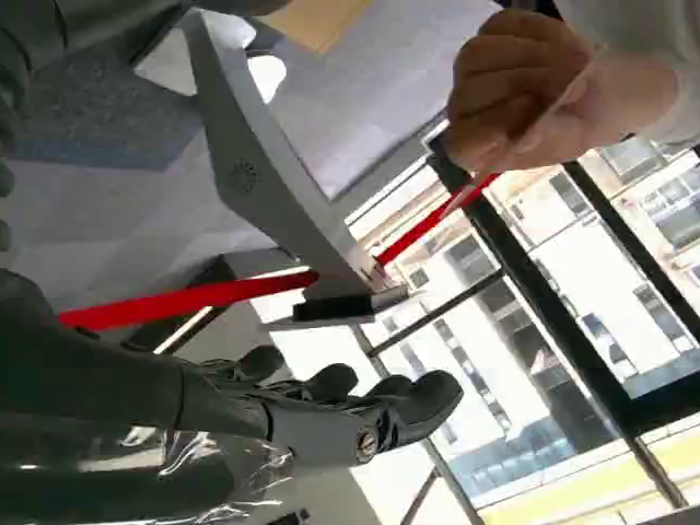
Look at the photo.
- Need the closer of point (22, 229) and point (177, 50) to the camera.
- Point (177, 50)
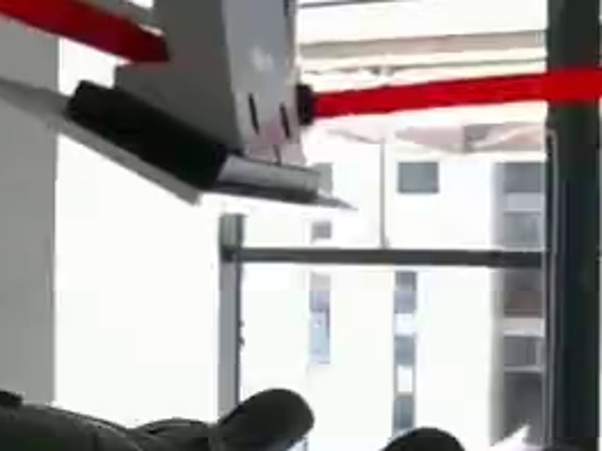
- Need the closer of point (337, 385) and point (188, 51) to the camera.
- Point (188, 51)
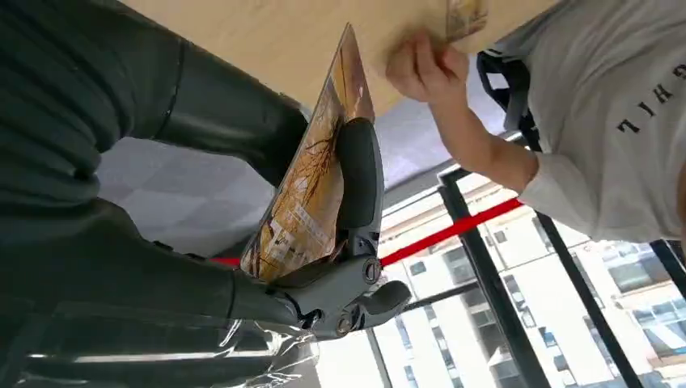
- Need the closer of point (666, 152) and point (461, 213) to the camera.
- Point (666, 152)
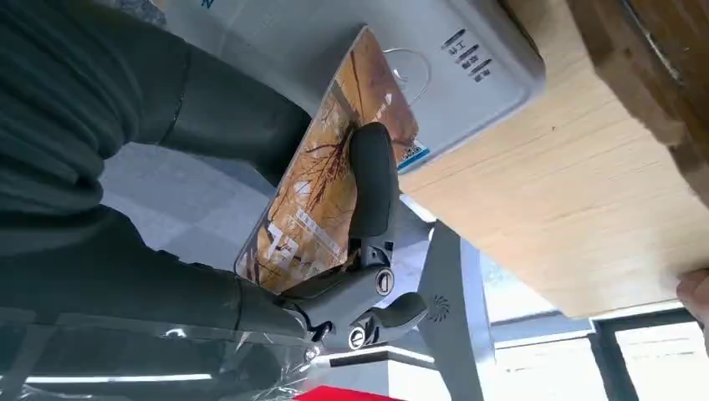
- Need the closer of point (655, 296) and point (553, 370) to the camera.
- Point (655, 296)
